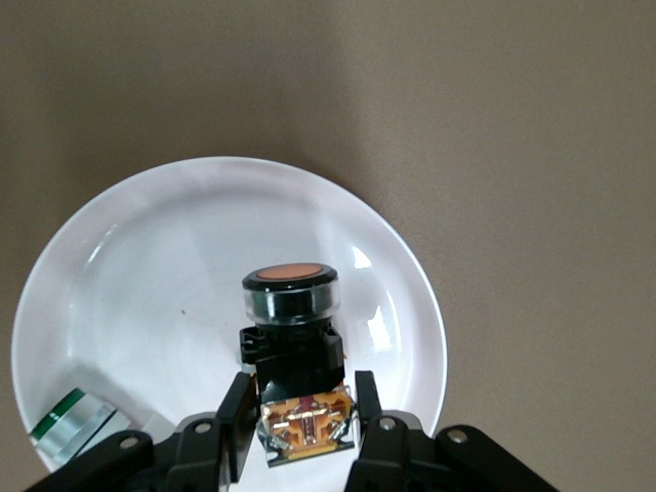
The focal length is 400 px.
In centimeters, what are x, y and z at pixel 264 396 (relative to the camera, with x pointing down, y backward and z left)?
(5.0, -13.4, 2.2)

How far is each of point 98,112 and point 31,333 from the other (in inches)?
3.81

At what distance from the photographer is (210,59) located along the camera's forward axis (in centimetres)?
16.4

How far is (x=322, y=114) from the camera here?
0.557ft

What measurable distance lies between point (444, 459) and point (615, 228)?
0.15 meters

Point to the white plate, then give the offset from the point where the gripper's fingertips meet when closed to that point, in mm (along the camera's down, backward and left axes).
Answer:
(154, 267), offset (-51, -7, 65)

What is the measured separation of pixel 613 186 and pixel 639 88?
43 mm

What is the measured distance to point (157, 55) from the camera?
0.534 feet

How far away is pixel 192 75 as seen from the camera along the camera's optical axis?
0.17 m

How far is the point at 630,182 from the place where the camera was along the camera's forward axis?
181 mm

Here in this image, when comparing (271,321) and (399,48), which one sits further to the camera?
(399,48)

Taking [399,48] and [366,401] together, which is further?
[399,48]

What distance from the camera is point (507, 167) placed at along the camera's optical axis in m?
0.18

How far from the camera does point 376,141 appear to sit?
17.3 centimetres

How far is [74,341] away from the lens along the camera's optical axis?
0.17 metres

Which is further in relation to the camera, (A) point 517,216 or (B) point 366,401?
(A) point 517,216

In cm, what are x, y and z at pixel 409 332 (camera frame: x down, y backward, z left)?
(3.8, -17.9, -3.6)
